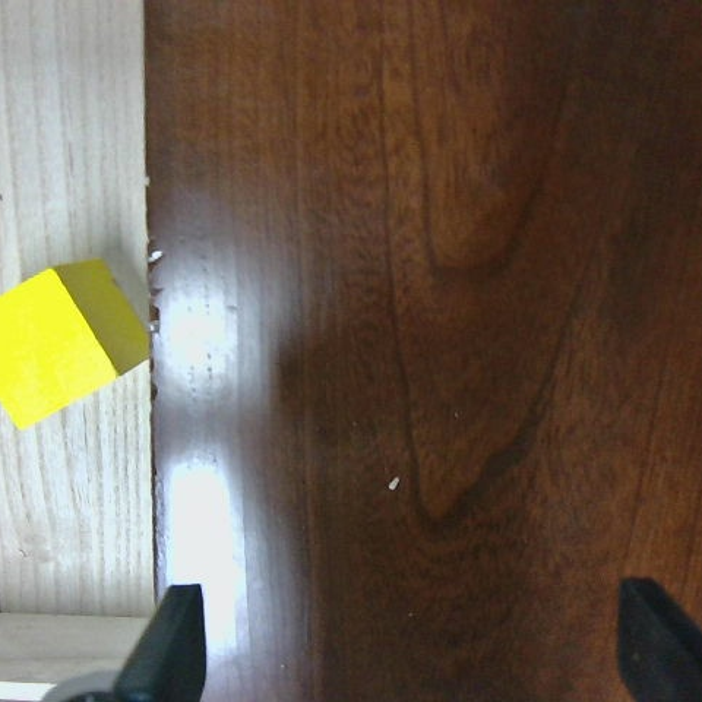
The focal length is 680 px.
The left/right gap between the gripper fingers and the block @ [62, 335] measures 13 centimeters left.
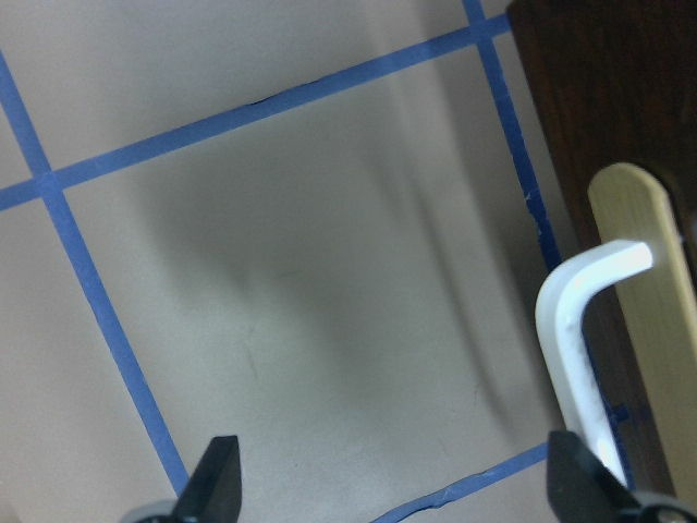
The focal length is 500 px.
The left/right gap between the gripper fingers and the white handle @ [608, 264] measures 7 centimeters right.
